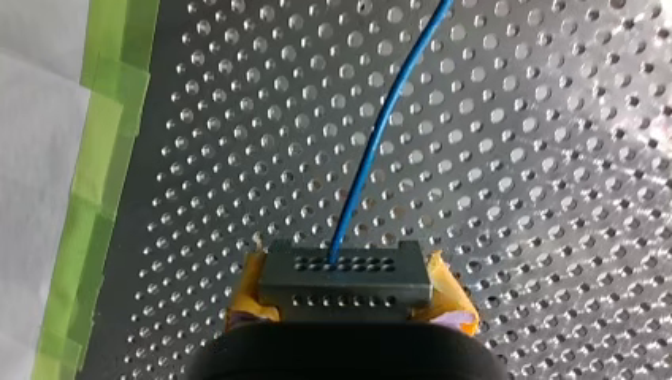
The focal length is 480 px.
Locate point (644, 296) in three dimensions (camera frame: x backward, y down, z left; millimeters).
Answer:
(-310, 61, -199)

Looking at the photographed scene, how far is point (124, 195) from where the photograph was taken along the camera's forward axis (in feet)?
1.17

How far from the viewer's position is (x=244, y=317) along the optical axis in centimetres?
11.5

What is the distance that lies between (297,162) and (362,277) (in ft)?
0.73

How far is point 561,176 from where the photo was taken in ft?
0.99

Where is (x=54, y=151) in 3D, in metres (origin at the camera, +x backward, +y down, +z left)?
(-0.361, -0.039, 0.213)

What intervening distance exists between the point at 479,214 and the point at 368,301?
220 millimetres

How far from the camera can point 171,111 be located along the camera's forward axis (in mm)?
335

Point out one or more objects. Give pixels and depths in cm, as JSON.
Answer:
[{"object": "table", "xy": [557, 197], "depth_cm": 30.5}]

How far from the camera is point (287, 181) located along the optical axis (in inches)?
13.17

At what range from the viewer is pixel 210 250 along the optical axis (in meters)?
0.36

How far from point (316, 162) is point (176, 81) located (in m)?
0.11

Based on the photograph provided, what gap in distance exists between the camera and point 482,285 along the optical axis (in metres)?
0.33

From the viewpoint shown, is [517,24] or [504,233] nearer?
[517,24]

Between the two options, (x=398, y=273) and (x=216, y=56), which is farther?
(x=216, y=56)

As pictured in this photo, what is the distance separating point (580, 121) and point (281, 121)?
18.9cm

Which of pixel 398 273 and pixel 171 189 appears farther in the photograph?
pixel 171 189

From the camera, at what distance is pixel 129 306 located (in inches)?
14.96
